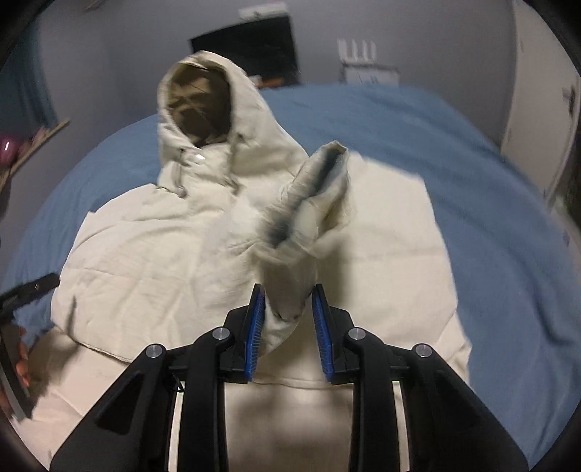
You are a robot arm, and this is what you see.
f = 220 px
What's the camera's distance to the point at 414,220?
[A] 216 millimeters [B] 359 millimeters
Answer:
A
What's the camera's distance to the point at 418,330?
[A] 1508 millimeters [B] 150 millimeters [C] 699 millimeters [D] 324 millimeters
Answer:
B
What's the camera's distance to the point at 190,240?
[A] 266 millimeters [B] 83 millimeters [C] 149 millimeters [D] 47 millimeters
Answer:
A
